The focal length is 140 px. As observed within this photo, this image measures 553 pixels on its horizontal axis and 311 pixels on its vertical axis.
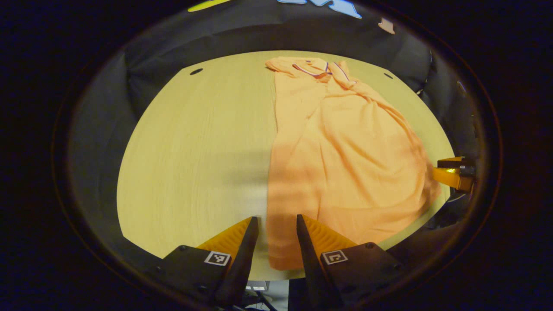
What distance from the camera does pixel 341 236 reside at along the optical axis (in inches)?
3.49

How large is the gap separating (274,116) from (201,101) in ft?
0.65

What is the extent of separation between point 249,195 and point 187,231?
0.11 metres

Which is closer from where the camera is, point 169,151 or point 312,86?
point 169,151

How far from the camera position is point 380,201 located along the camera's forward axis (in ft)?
0.50

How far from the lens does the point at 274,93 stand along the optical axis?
267mm

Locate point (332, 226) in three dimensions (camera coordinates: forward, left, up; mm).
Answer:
(140, -68, -95)

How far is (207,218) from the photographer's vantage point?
0.488 feet

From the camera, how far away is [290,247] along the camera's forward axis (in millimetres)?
132

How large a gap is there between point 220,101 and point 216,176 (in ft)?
0.64

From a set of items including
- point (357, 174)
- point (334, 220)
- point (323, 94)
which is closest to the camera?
point (334, 220)

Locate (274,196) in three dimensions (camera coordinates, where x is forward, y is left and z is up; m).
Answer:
(0.164, 0.002, -0.053)

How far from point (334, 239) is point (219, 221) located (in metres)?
0.14

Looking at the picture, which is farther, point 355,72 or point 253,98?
point 355,72

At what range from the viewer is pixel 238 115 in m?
0.23

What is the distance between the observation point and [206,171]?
0.18 meters

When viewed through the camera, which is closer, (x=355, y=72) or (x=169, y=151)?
(x=169, y=151)

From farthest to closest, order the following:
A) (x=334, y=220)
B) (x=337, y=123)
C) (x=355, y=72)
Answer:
(x=355, y=72)
(x=337, y=123)
(x=334, y=220)

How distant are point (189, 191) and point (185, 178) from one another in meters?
0.02

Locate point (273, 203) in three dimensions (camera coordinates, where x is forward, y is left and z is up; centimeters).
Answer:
(16.0, 0.4, -6.3)

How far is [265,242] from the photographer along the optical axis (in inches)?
5.40

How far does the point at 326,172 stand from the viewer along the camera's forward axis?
17.9 cm

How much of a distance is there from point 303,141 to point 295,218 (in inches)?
4.87
